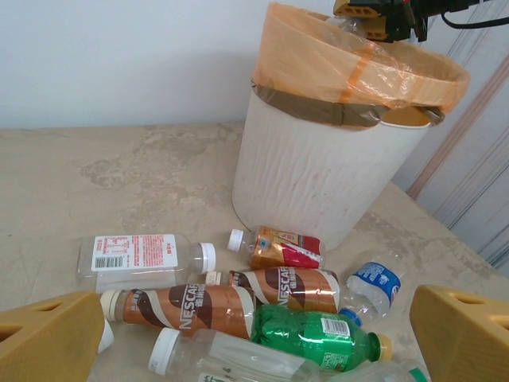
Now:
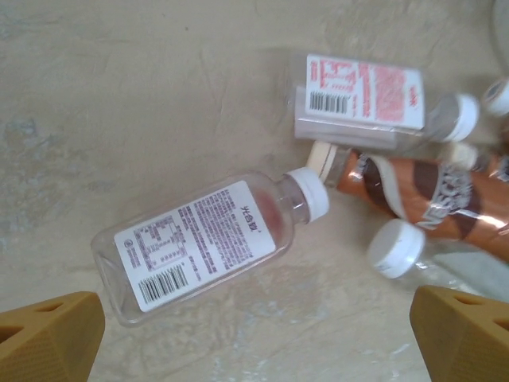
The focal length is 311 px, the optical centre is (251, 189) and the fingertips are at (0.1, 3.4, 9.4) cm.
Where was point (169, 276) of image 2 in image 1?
out of view
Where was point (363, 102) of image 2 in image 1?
[134, 257]
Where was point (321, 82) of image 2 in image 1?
[104, 250]
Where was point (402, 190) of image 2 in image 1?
[164, 307]
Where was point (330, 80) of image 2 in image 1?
[110, 248]
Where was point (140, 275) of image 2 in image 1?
out of view
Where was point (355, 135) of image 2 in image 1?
[138, 280]
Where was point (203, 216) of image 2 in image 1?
out of view
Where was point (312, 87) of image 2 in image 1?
[97, 254]
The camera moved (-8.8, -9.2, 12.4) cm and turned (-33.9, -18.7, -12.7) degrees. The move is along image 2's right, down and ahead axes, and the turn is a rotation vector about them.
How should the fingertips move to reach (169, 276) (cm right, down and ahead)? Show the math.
Match in image 1: out of view, so can't triangulate
Depth by eye ≈ 19.4 cm
Right of the camera = (x - centre x) · depth / focal length = (169 - 251) · 19.4 / 311 = -5.1 cm
Down from the camera = (y - centre y) · depth / focal length = (276 - 189) · 19.4 / 311 = 5.4 cm
From the fingertips = (right, down, depth) - fingertips = (-5.1, 5.4, 19.4) - (0.1, 3.4, 9.4) = (-5.2, 2.0, 10.0) cm
Between the fingers? no
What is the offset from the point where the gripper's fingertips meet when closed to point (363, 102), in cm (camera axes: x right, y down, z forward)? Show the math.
Match in image 1: (134, 257)
Lens distortion: small
Corrected for the turn = (134, 257) rotated by (33.9, 18.7, 12.7) degrees = (248, 51)
Disparity in x = 248 - 363 = -115 px
Pixels from centre = 248 - 251 = -3 px
Depth = (focal length · move right - pixels from centre · move ahead) / disparity = (311 · (-8.8) - (-3) · 12.4) / (-115) = (-2736.8 - (-37.2)) / (-115) = -2699.6 / (-115) = 23.5 cm
Right of the camera = (x - centre x) · depth / focal length = (363 - 251) · 23.5 / 311 = 8.5 cm
Down from the camera = (y - centre y) · depth / focal length = (102 - 189) · 23.5 / 311 = -6.6 cm
From the fingertips = (right, down, depth) - fingertips = (8.5, -6.6, 23.5) - (0.1, 3.4, 9.4) = (8.4, -10.0, 14.1) cm
Between the fingers? no
